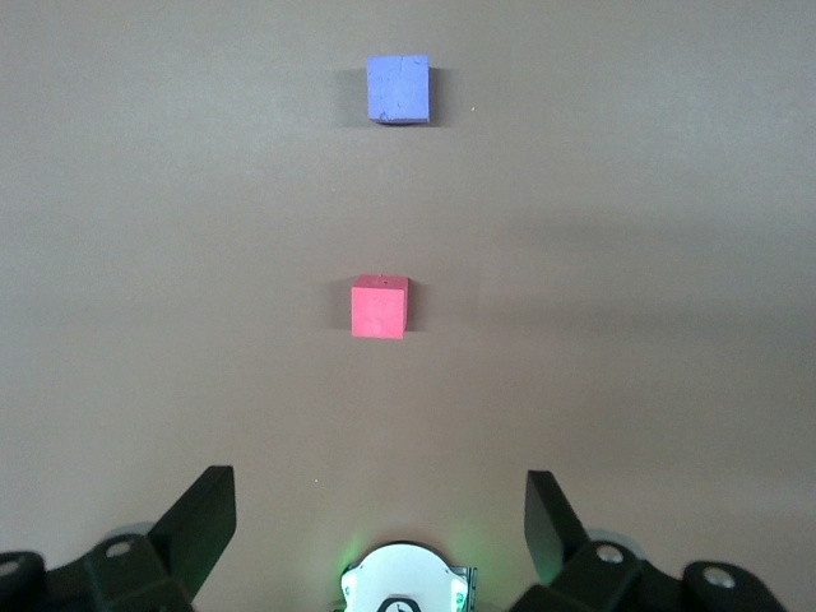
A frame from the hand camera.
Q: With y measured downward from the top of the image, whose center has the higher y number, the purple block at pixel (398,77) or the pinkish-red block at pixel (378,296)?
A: The pinkish-red block
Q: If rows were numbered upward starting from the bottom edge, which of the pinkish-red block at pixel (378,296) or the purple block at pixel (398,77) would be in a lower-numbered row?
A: The pinkish-red block
